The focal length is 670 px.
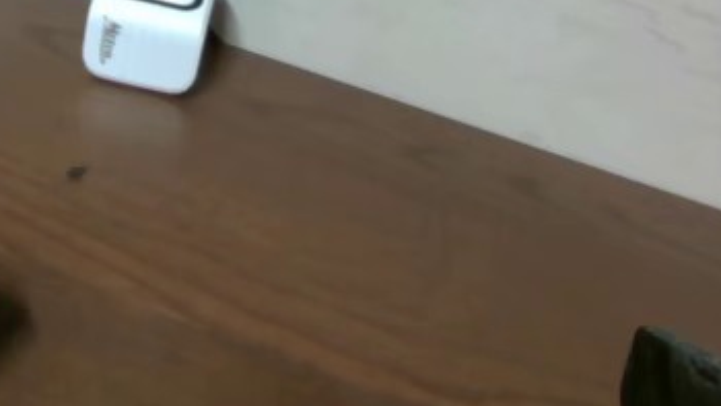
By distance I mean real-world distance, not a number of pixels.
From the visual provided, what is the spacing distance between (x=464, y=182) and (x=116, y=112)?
26.2cm

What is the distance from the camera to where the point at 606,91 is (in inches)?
23.05

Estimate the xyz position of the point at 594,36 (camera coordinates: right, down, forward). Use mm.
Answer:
(188, -137, 562)

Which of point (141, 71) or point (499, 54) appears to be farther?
point (499, 54)

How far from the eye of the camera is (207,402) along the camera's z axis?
0.288 metres

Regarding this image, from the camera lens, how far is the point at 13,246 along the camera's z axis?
1.050 ft

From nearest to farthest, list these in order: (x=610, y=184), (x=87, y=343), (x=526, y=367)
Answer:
1. (x=87, y=343)
2. (x=526, y=367)
3. (x=610, y=184)

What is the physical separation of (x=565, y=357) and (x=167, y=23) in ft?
1.083

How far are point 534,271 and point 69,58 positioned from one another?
14.63 inches

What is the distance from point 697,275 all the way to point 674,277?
2.5 centimetres

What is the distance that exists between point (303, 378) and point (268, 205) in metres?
0.131

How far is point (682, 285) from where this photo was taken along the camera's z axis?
0.497 meters

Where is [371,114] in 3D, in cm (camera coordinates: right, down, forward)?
(0.8, -7.5, 56.7)

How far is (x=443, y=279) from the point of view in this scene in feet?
1.354

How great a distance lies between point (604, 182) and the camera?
0.599 m

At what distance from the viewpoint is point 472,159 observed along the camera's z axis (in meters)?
0.556

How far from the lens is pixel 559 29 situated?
1.843 ft

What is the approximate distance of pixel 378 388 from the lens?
328mm

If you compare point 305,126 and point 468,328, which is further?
point 305,126

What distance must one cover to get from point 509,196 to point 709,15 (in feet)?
0.700

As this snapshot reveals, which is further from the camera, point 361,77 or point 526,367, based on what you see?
point 361,77

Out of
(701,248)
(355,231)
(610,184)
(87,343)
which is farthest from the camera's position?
(610,184)

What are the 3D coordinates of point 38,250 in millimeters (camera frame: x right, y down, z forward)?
(-163, 24, 323)
